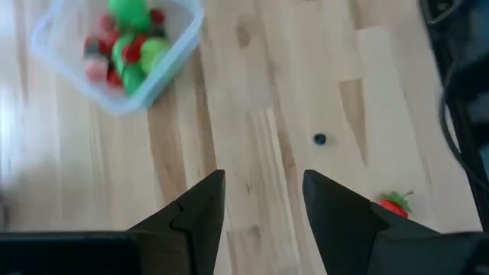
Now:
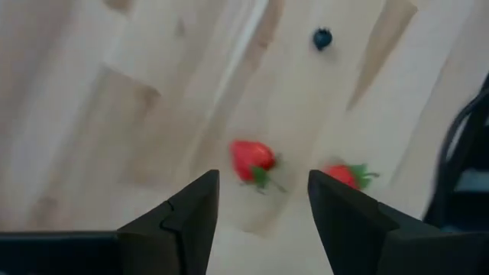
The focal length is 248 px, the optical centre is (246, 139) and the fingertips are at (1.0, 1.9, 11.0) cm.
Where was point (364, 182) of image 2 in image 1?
[404, 207]
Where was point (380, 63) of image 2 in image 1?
[364, 124]
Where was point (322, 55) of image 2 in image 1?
[326, 146]
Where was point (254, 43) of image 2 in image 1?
[286, 168]
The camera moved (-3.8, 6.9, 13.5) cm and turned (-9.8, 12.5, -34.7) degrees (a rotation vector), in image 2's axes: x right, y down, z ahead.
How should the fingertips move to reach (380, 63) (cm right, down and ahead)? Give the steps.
Match in image 1: (364, 124)
Lens distortion: small
Corrected for the turn = (364, 124) rotated by (9.8, -12.5, 34.7) degrees = (307, 136)
Disparity in x = 307 - 380 = -73 px
Pixels from centre = 307 - 246 = 61 px
Depth = (focal length × move right - pixels from centre × move ahead) / disparity = (248 × (-3.8) - 61 × 13.5) / (-73) = (-942.4 - 823.5) / (-73) = -1765.9 / (-73) = 24.2 cm
Right of the camera ≈ 13.3 cm
Down from the camera ≈ -7.5 cm
From the fingertips = (right, down, depth) - fingertips = (13.3, -7.5, 24.2) - (1.0, 1.9, 11.0) = (12.3, -9.4, 13.2) cm
Between the fingers? no
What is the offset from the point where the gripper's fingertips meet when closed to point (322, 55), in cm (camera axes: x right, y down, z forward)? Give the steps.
Match in image 1: (326, 146)
Lens distortion: small
Corrected for the turn = (326, 146) rotated by (9.8, -12.5, 34.7) degrees = (267, 133)
Disparity in y = 133 - 55 = 78 px
Pixels from centre = 133 - 139 = -6 px
Depth = (focal length × move down - pixels from centre × move ahead) / disparity = (248 × 6.9 - (-6) × 13.5) / 78 = (1711.2 - (-81)) / 78 = 1792.2 / 78 = 23.0 cm
Right of the camera = (x - centre x) × depth / focal length = (322 - 246) × 23.0 / 248 = 7.0 cm
Down from the camera = (y - centre y) × depth / focal length = (55 - 139) × 23.0 / 248 = -7.8 cm
From the fingertips = (right, down, depth) - fingertips = (7.0, -7.8, 23.0) - (1.0, 1.9, 11.0) = (6.0, -9.7, 12.0) cm
Between the fingers? no
